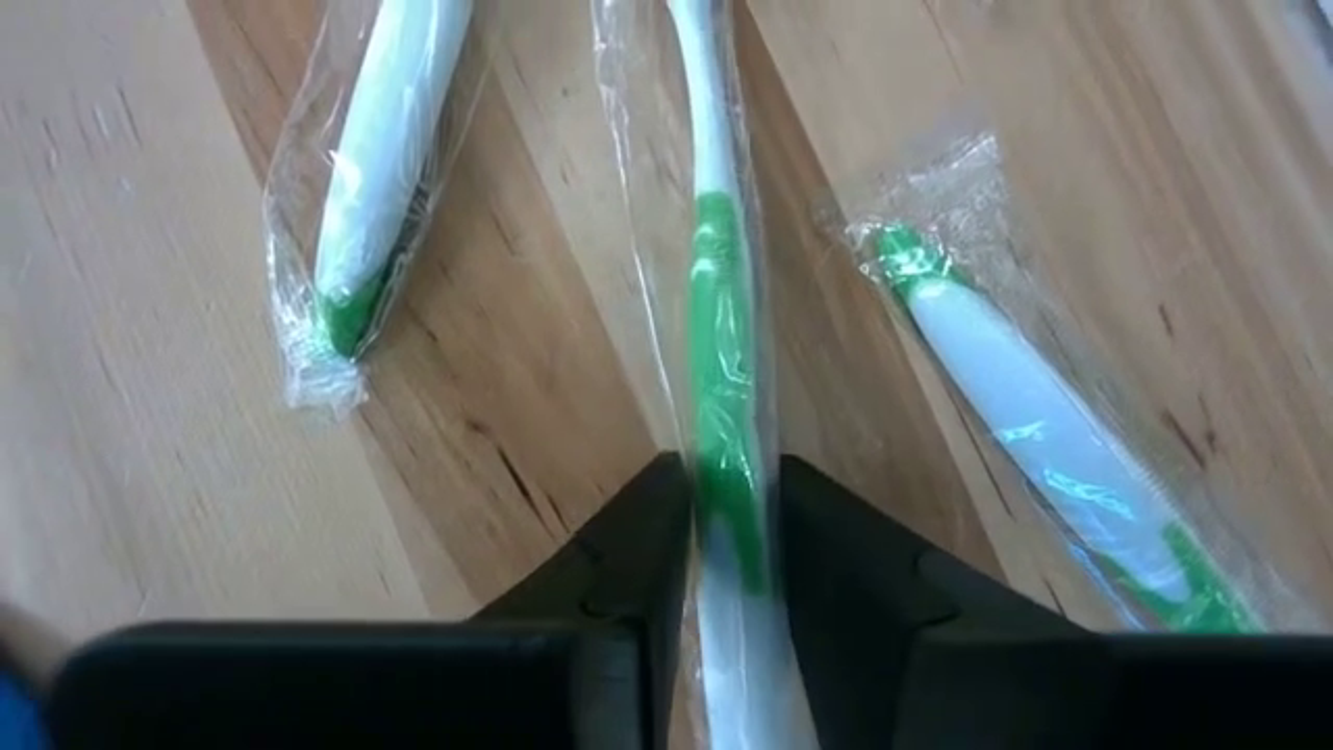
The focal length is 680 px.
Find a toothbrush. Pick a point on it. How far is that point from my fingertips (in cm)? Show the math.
Where the fingertips would meet: at (733, 498), depth ≈ 11.0 cm
Toothbrush: at (378, 205), depth ≈ 10.6 cm
Forward = object depth − fingertip depth = 10.6 − 11.0 = -0.4 cm
Right of the fingertips ≈ -5.6 cm
Down from the fingertips ≈ -4.7 cm
Total distance = √(forward² + right² + down²) = √((-0.4)² + (-5.6)² + (-4.7)²) = 7.3 cm
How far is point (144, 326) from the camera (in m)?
0.108
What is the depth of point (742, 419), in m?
0.105
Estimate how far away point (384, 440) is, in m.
0.108
